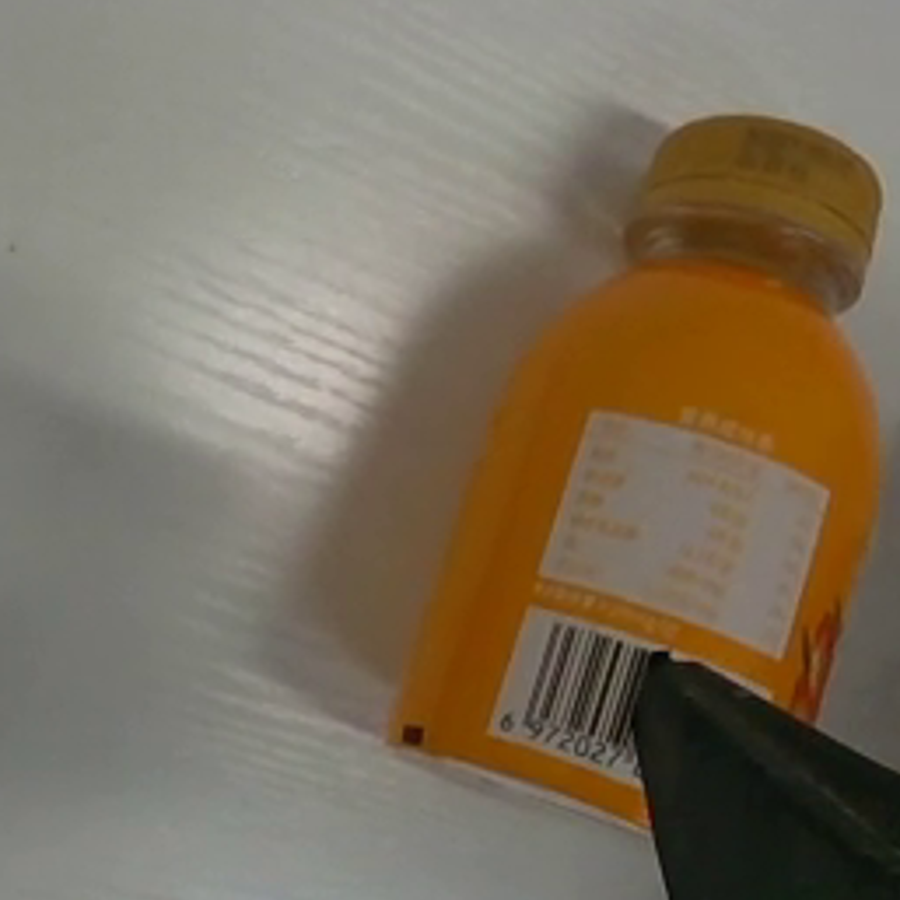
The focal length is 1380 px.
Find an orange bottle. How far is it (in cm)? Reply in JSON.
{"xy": [677, 492], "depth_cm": 19.7}
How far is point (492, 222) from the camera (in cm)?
24.8
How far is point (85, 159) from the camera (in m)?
0.229
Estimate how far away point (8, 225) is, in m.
0.228
